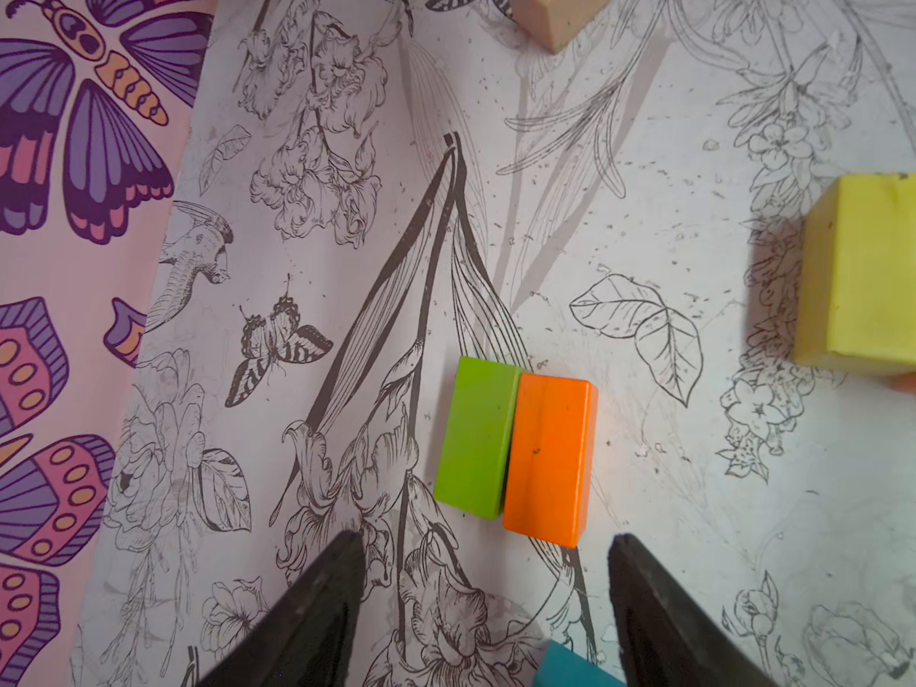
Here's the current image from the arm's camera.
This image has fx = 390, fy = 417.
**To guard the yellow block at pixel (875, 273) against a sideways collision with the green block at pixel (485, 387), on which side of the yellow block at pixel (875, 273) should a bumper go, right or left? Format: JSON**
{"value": "left"}

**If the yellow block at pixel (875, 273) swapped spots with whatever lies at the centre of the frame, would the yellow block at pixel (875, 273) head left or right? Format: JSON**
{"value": "left"}

